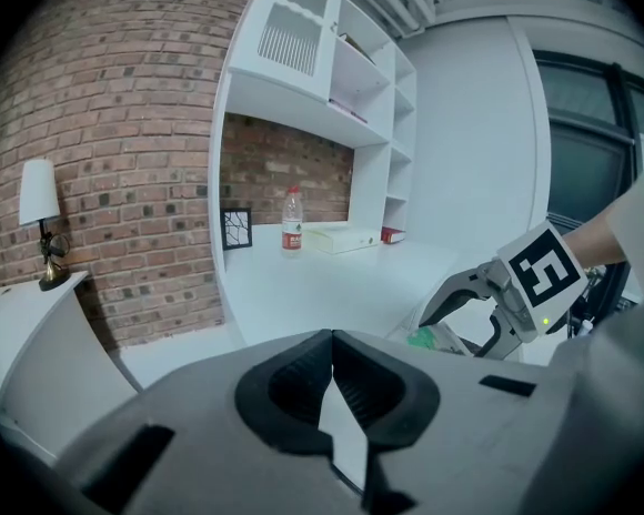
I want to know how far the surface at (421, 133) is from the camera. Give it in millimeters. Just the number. 769
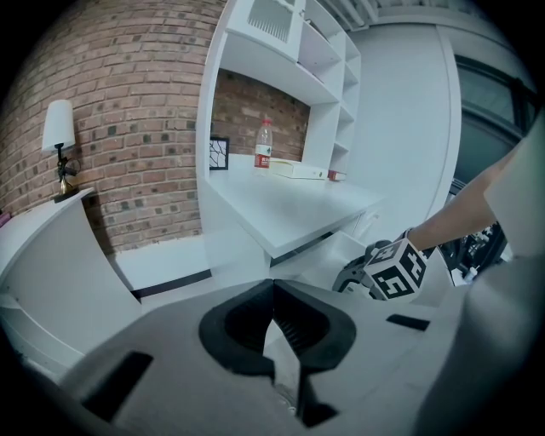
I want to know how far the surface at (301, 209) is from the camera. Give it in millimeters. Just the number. 240
